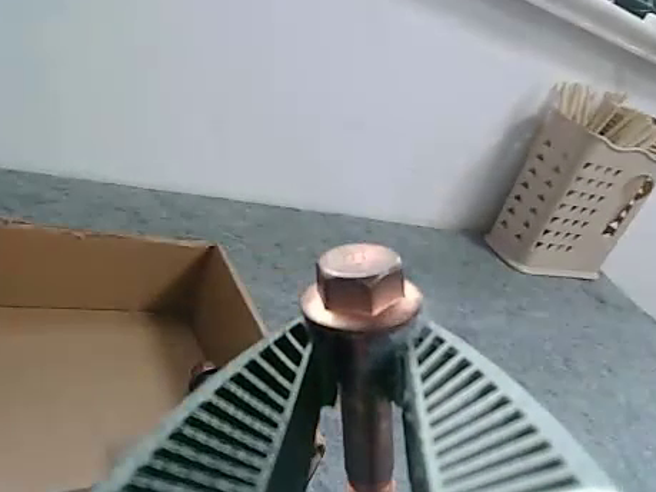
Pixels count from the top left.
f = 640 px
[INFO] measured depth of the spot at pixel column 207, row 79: 47.7cm
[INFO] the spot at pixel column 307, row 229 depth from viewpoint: 56.8cm
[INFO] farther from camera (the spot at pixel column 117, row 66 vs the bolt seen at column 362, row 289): The spot at pixel column 117, row 66
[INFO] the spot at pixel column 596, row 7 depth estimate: 56.2cm
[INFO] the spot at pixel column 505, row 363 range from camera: 49.8cm
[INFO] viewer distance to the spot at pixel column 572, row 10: 55.5cm
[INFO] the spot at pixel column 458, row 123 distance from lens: 59.7cm
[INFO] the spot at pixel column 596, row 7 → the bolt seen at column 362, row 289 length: 56.3cm
